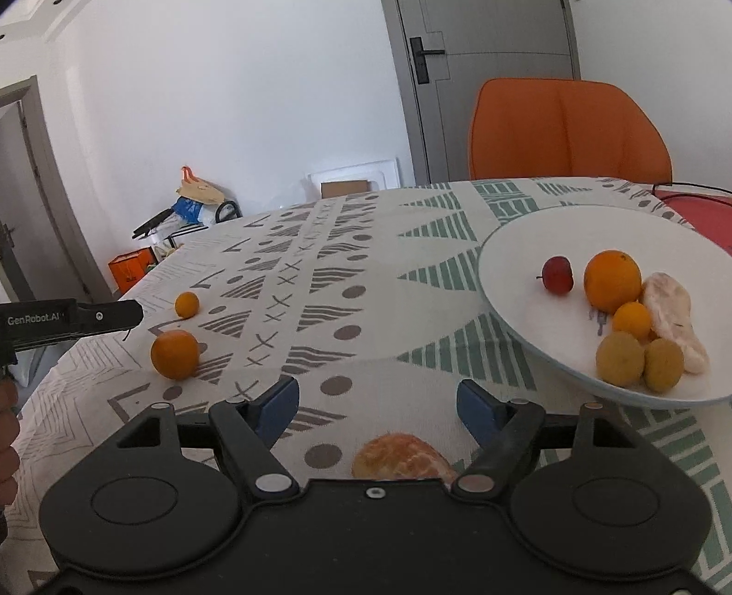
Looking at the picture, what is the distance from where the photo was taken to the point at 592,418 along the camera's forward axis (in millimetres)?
72

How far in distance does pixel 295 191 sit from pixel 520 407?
5.417 feet

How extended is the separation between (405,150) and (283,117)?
649 mm

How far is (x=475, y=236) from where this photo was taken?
308 millimetres

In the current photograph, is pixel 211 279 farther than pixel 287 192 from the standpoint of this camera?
No

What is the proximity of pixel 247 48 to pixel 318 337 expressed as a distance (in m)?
1.80

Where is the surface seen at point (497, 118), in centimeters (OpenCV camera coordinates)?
(26.2, -36.1, 59.1)

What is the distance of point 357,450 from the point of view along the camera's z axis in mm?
156

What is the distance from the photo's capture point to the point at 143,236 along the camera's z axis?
177.0 centimetres

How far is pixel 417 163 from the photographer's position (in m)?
1.58

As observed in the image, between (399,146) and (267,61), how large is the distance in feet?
2.69

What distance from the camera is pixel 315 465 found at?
152mm

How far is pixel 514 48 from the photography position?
116.9 centimetres

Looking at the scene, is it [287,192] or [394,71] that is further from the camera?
[287,192]

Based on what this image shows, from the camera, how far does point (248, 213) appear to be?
6.153 ft

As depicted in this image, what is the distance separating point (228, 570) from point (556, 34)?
73.80 inches

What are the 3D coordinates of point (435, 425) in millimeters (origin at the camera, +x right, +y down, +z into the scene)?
(34, 62, 158)

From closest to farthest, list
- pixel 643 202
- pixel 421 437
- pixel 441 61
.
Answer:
pixel 421 437, pixel 643 202, pixel 441 61

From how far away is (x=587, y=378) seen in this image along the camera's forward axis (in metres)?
0.11

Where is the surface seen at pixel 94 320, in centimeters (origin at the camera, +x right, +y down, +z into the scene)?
(-16.5, 1.3, 16.2)

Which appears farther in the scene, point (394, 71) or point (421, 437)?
point (394, 71)

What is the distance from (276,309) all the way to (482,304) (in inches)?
6.32

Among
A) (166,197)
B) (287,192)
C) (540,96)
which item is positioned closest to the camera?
(540,96)
